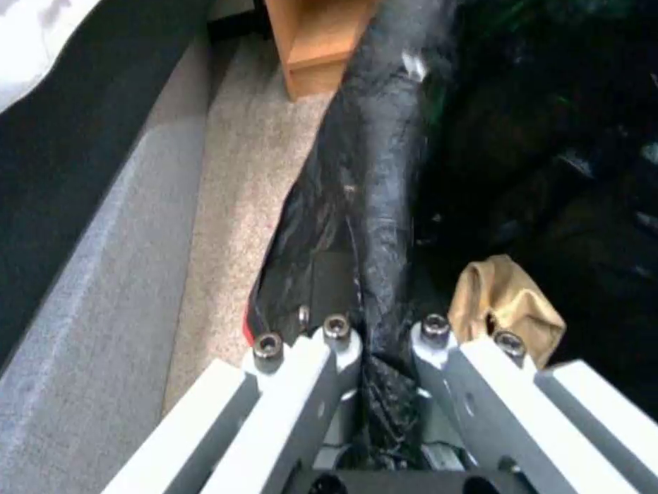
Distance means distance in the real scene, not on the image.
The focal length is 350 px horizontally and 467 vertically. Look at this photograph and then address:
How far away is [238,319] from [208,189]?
0.829 ft

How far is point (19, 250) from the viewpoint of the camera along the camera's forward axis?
0.299m

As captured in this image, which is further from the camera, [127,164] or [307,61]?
[307,61]

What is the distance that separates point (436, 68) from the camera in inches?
4.71

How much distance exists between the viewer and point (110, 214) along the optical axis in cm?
39.2

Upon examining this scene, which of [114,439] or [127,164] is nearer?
[114,439]

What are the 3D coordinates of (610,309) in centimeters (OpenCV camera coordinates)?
(18.0, 3.0, 21.8)

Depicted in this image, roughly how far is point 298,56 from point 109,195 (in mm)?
452

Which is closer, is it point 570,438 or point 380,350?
point 570,438

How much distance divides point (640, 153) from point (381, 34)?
0.157m

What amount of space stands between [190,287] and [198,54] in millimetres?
479

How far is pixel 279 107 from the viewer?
75.5 cm

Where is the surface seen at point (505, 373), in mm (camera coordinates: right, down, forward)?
(38, 21, 74)

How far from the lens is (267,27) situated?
97.6 cm

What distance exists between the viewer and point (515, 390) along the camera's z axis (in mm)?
70

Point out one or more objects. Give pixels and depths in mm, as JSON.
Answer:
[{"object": "tan crumpled wrapper", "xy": [504, 302], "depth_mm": 226}]

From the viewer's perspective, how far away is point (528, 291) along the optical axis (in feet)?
0.727

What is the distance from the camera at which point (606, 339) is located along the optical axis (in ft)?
0.719
